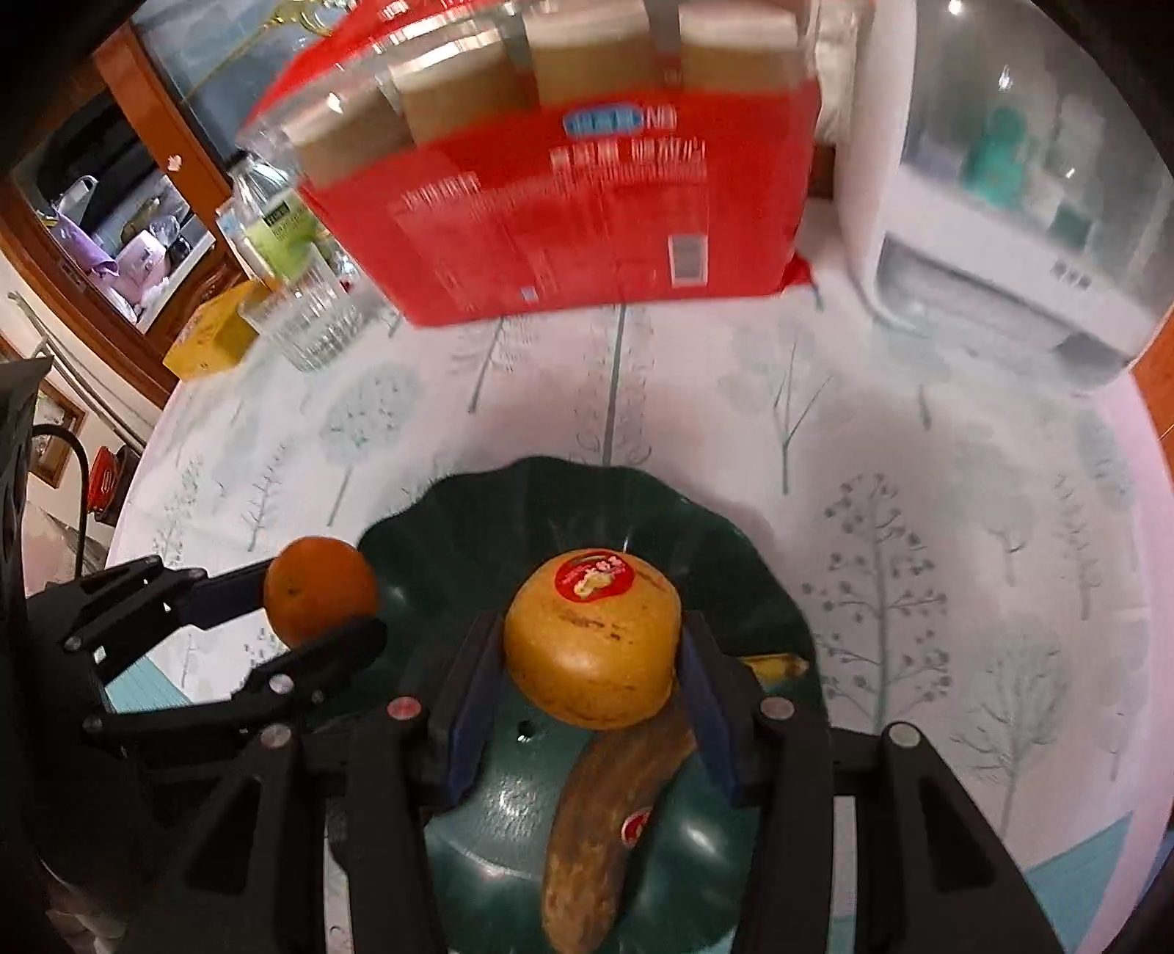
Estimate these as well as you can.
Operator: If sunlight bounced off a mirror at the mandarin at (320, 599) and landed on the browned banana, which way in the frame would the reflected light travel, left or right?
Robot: Right.
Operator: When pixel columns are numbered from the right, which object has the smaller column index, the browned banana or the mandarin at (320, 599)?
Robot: The browned banana.
